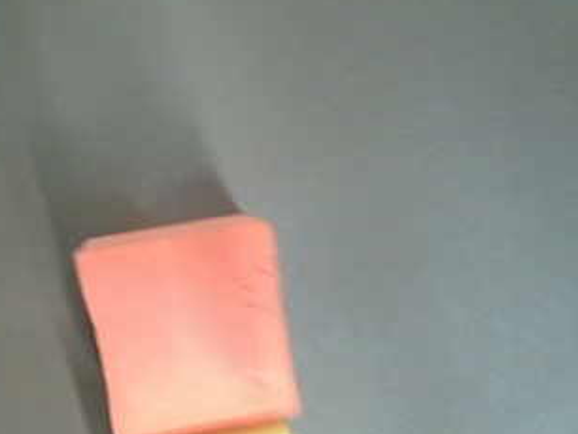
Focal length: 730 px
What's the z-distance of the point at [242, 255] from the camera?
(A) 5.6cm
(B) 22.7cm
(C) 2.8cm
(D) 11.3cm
B
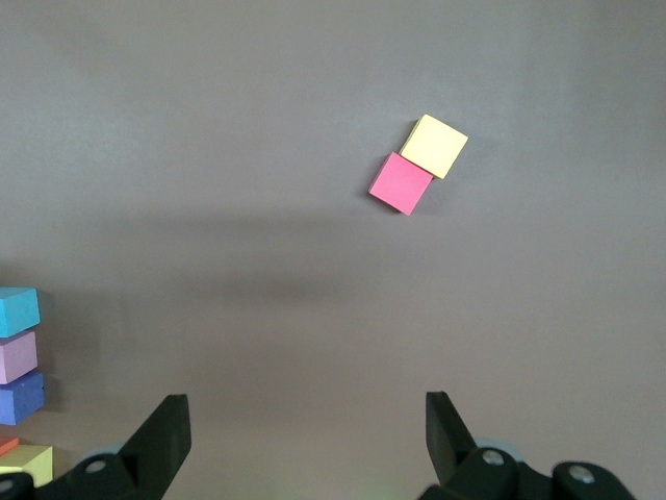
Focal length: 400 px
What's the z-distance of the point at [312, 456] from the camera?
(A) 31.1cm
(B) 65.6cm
B
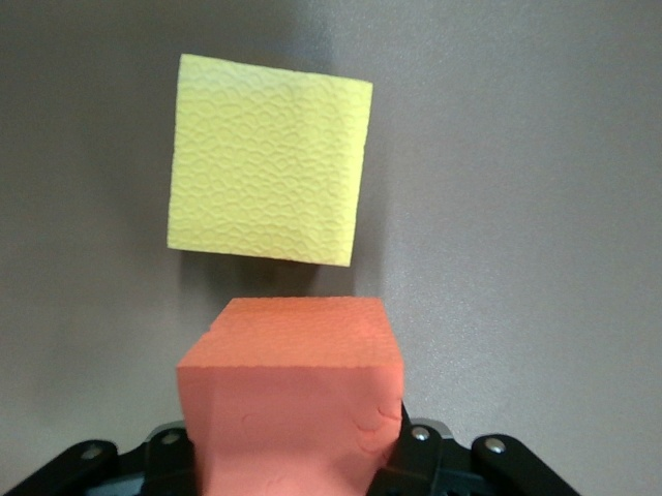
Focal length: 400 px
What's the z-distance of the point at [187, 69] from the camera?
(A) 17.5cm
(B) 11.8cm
B
